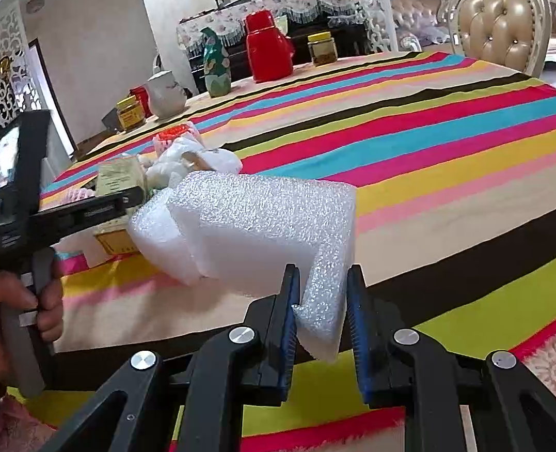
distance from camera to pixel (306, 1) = 228.1 cm
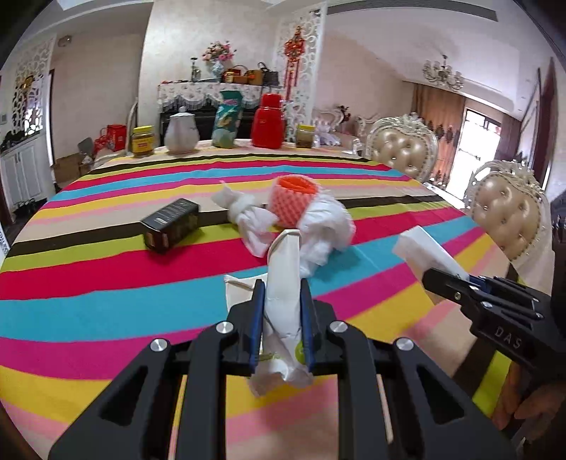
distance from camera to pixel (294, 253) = 12.1 cm
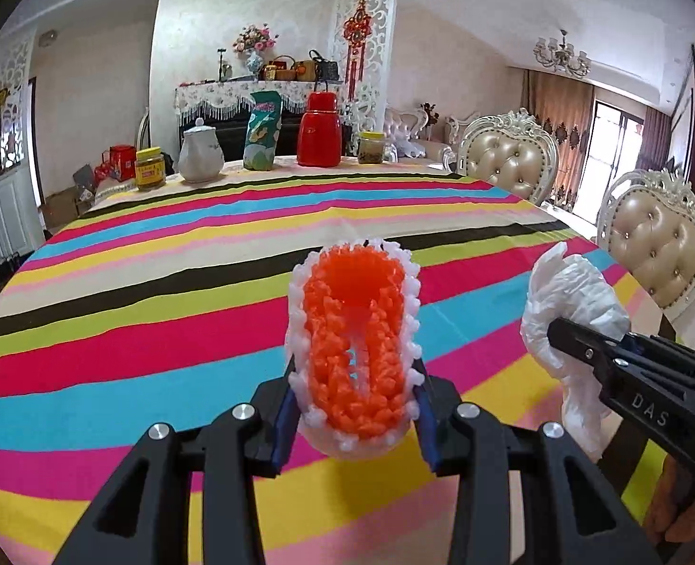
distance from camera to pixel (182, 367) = 20.8 cm
